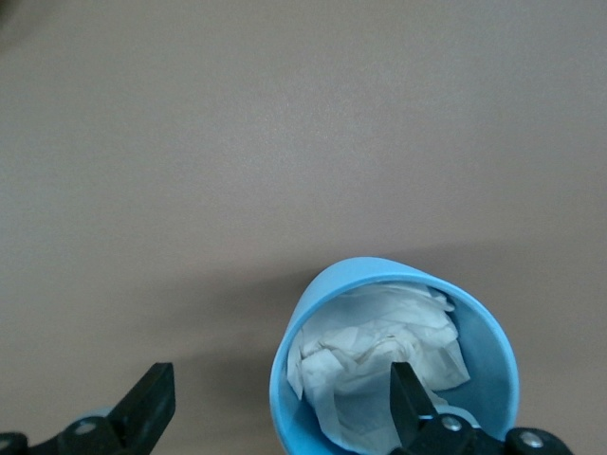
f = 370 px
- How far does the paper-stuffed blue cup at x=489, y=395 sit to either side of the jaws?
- 7.6 cm to the right
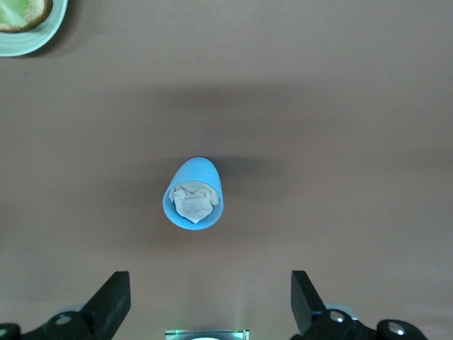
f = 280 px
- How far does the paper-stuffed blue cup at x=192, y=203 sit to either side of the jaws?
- 4.2 cm to the left
